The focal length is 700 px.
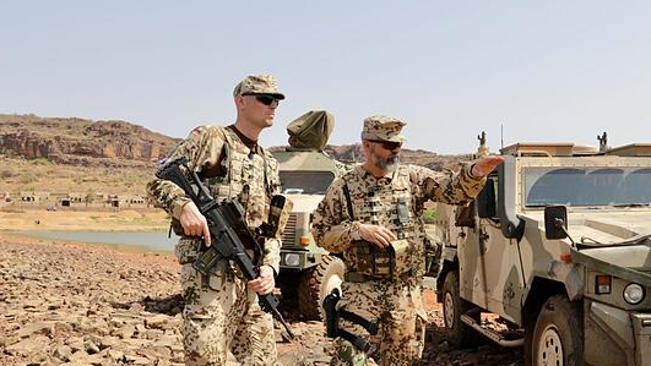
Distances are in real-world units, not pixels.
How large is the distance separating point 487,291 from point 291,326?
2.72 m

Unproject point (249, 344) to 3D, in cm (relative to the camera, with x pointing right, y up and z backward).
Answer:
(-38, -82, -356)

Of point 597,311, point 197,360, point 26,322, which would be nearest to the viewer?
point 197,360

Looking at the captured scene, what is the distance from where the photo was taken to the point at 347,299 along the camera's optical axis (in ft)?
11.9

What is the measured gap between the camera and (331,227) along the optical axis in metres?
3.72

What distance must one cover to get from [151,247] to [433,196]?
21.7m

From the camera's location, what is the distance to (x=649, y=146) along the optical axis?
589 cm

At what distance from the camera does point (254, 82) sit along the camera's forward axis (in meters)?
3.43

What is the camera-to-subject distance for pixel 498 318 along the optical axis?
866 cm

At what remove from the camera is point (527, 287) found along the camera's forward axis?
16.3ft

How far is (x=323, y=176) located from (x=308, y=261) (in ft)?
5.88

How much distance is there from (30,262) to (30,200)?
31.3m

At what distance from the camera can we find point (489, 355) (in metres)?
6.93

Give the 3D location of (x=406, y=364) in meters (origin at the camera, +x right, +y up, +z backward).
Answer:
(0.43, -0.96, -3.65)

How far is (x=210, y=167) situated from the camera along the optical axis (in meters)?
3.46

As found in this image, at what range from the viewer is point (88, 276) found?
1307 cm

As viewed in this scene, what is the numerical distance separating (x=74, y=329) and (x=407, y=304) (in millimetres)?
4383

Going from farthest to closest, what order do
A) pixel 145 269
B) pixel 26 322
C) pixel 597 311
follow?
pixel 145 269 → pixel 26 322 → pixel 597 311

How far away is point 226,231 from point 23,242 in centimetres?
2047

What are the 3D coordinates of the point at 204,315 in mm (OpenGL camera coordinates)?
(-557, -612, -3271)

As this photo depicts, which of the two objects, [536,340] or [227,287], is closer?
[227,287]

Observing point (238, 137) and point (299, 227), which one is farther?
point (299, 227)
